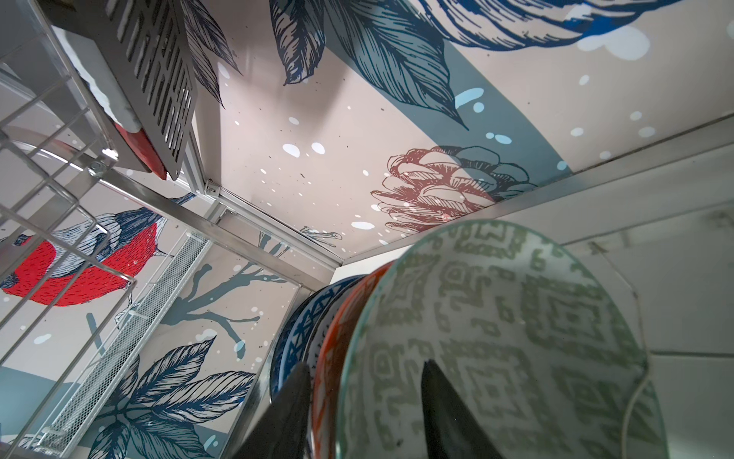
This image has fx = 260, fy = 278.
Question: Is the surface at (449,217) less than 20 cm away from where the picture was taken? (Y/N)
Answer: N

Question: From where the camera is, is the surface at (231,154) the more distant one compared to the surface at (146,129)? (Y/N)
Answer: Y

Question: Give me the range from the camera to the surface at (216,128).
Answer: Roughly 47.5 cm.

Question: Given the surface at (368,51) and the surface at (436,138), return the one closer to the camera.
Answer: I'd say the surface at (368,51).

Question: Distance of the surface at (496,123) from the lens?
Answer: Around 25.3 cm.

